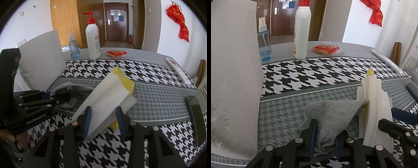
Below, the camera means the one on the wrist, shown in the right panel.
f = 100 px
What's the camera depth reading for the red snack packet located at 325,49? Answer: 291 mm
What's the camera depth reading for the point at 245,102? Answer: 93 mm
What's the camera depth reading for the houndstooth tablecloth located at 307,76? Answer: 211 mm
